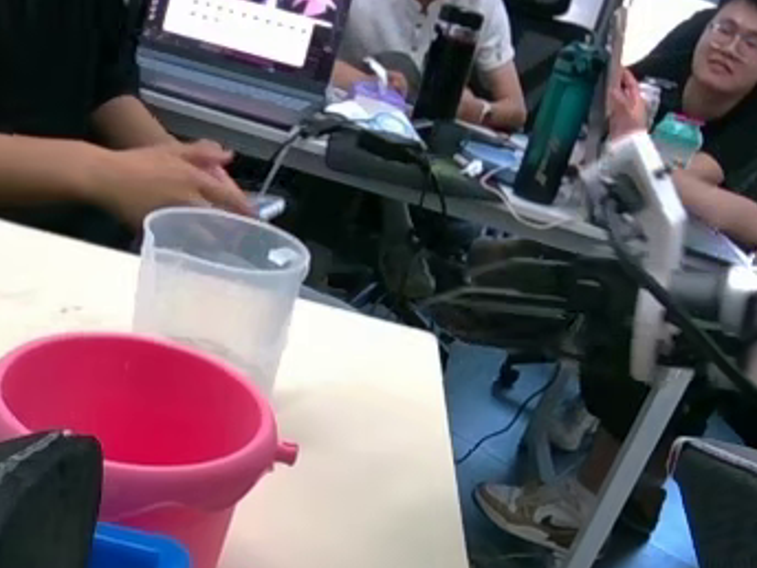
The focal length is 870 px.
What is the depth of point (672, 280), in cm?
39.7
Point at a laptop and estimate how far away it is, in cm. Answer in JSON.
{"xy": [245, 25], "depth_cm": 146.0}
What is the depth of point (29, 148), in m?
0.874
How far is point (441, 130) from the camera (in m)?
1.424
